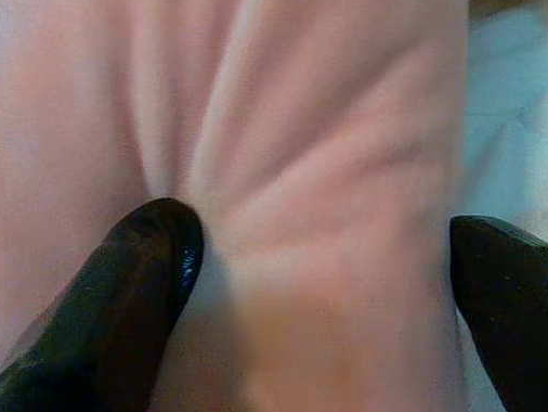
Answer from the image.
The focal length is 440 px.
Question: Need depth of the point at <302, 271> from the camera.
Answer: About 0.089 meters.

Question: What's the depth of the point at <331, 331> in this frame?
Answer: About 0.087 meters.

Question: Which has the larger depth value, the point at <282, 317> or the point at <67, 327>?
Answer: The point at <282, 317>.

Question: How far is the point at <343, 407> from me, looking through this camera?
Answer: About 0.086 meters.

